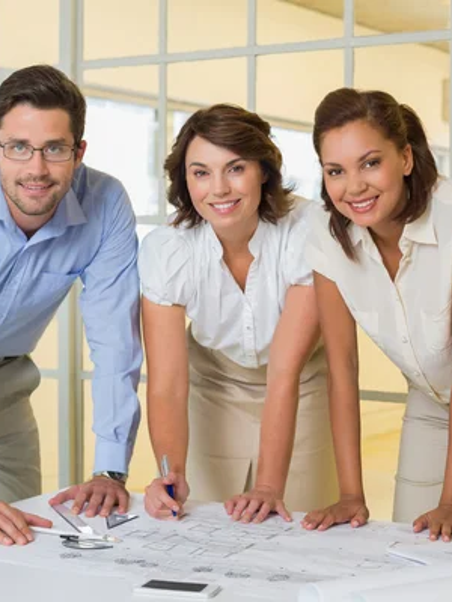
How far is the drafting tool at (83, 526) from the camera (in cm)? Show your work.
Opposite edges: (53, 505), (110, 542)
Actual size across the view: about 13.1 cm
Apparent size = sqrt((110 - 53)^2 + (542 - 505)^2) = 68 px
Focal length: about 1060 px
Distance = focal length * actual size / apparent size = 1060 * 13.1 / 68 = 204.2 cm
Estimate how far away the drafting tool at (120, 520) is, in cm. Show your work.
Opposite edges: (106, 527), (138, 515)
Actual size across the view: about 6.7 cm
Apparent size = sqrt((138 - 106)^2 + (527 - 515)^2) = 34 px
Distance = focal length * actual size / apparent size = 1060 * 6.7 / 34 = 208.9 cm
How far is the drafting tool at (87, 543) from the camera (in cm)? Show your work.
Opposite edges: (61, 541), (113, 546)
Actual size across the view: about 9.2 cm
Apparent size = sqrt((113 - 61)^2 + (546 - 541)^2) = 52 px
Distance = focal length * actual size / apparent size = 1060 * 9.2 / 52 = 187.5 cm
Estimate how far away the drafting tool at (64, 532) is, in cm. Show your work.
Opposite edges: (30, 529), (107, 539)
Actual size across the view: about 14.3 cm
Apparent size = sqrt((107 - 30)^2 + (539 - 529)^2) = 78 px
Distance = focal length * actual size / apparent size = 1060 * 14.3 / 78 = 194.3 cm
